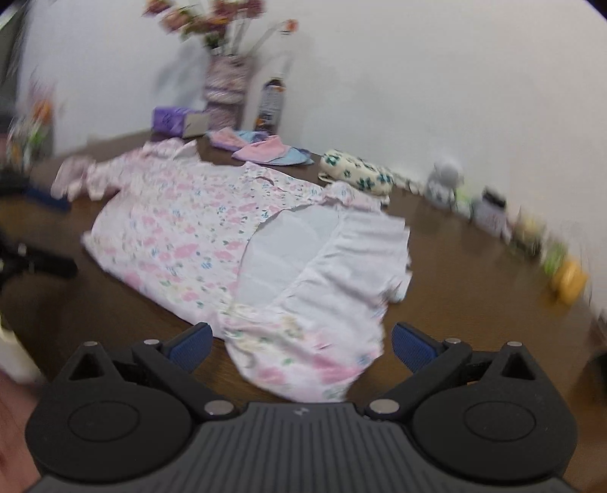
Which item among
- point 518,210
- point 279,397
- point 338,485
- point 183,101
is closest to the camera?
point 338,485

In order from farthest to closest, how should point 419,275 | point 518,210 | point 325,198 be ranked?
1. point 518,210
2. point 325,198
3. point 419,275

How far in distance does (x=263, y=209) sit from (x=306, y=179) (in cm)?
21.9

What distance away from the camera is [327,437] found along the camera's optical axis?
4.7 cm

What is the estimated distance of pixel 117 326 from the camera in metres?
0.178

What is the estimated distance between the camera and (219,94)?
0.679m

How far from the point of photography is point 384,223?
41.1 centimetres

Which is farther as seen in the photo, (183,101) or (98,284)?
(183,101)

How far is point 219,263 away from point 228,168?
0.281m

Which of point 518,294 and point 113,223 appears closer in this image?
point 113,223

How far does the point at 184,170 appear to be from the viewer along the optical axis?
0.442 metres

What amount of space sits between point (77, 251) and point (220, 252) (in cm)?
16.1

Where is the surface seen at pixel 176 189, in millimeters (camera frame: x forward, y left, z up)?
(376, 185, 97)

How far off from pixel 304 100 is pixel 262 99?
0.123m

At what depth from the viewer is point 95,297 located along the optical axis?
0.192m

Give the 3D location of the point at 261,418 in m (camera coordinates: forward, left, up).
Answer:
(0.052, 0.009, -0.034)

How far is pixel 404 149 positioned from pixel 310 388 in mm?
724

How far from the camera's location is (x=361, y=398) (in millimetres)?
182

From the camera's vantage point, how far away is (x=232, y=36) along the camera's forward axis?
0.603m

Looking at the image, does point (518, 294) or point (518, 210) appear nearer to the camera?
point (518, 294)

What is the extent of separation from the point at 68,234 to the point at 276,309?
259mm

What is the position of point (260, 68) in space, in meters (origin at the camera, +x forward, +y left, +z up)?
(0.720, 0.131, 0.575)

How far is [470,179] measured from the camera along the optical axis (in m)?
0.685
